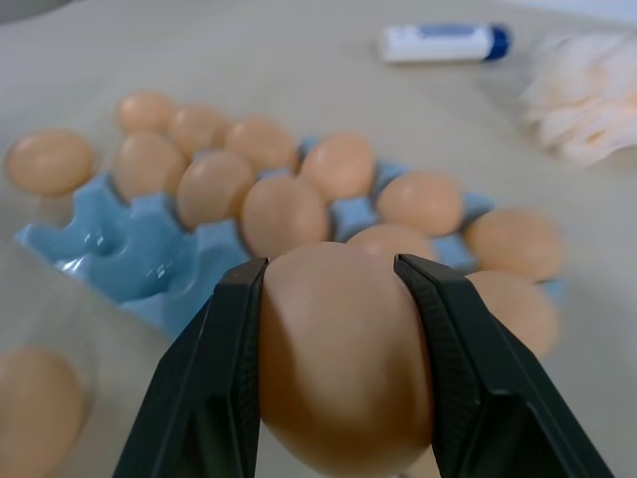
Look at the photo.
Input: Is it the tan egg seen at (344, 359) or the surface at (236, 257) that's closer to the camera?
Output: The closer one is the tan egg seen at (344, 359).
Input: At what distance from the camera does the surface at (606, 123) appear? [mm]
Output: It's 300 millimetres away.
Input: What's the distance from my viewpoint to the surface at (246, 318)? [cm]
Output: Approximately 6.9 centimetres.
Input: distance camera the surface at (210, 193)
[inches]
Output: I'd estimate 8.9 inches.
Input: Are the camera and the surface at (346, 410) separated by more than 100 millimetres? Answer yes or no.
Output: No.
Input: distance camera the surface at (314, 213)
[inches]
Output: Maybe 8.4 inches.
